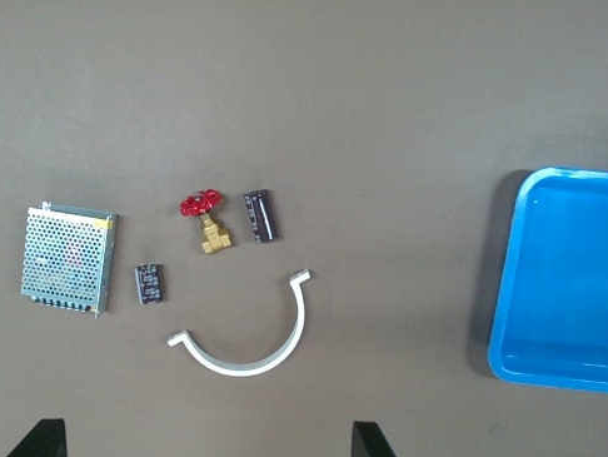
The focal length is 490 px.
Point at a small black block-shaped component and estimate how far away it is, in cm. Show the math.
Position in the image: (150, 272)
Opposite edges: (148, 264), (150, 303)
Size in the image = sqrt((150 - 148)^2 + (303 - 264)^2) = 39 px
Actual size: about 4.8 cm
Depth = focal length * actual size / size in the image = 490 * 4.8 / 39 = 60.3 cm
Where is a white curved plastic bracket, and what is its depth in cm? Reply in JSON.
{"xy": [214, 364], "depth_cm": 62.0}
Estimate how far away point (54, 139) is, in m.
0.605
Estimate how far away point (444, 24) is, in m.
0.564
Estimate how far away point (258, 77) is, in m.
0.583
